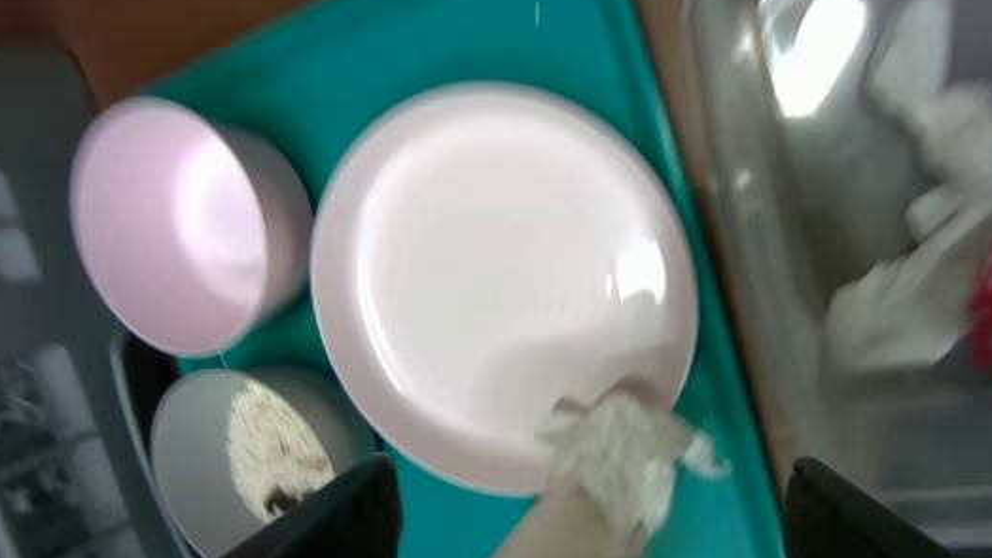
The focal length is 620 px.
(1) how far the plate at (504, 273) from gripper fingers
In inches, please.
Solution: approx 7.9in
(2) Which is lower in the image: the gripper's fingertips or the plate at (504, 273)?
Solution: the gripper's fingertips
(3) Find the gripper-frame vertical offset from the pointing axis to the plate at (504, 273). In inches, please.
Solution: 2.1in down
